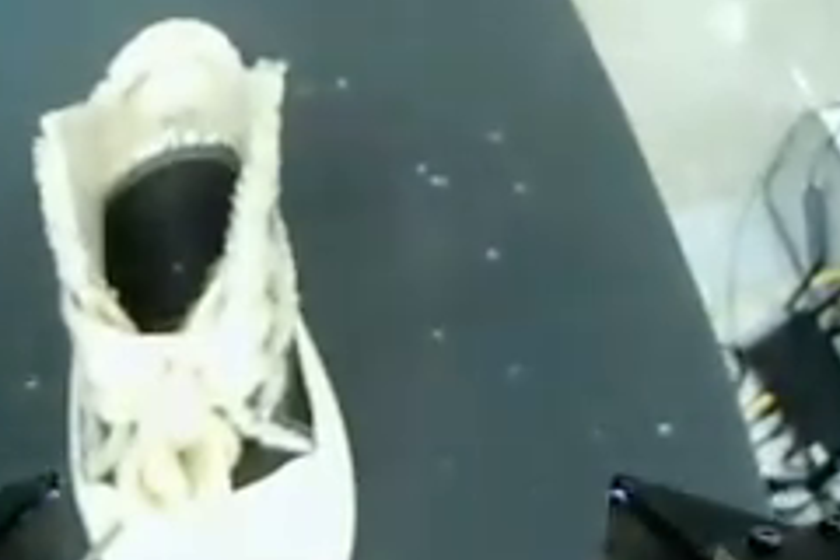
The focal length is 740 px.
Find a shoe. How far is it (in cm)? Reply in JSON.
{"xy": [215, 484], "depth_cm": 20.6}
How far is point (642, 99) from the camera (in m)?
1.283
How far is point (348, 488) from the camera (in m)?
0.238
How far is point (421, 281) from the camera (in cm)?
30.6
